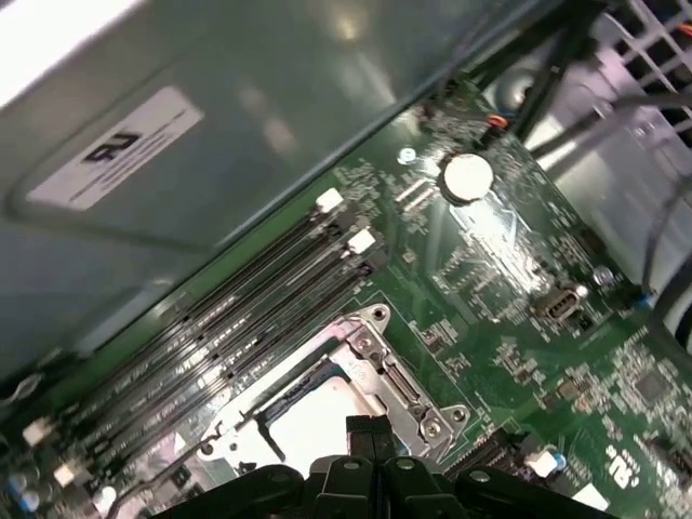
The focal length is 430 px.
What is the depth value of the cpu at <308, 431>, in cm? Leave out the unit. 17.7
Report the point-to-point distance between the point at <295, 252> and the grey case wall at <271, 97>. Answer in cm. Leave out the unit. 9.1
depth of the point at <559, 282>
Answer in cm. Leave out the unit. 18.7
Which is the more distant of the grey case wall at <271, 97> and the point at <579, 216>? point at <579, 216>
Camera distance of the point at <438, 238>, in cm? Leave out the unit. 18.7
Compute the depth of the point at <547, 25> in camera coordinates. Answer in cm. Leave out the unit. 20.3
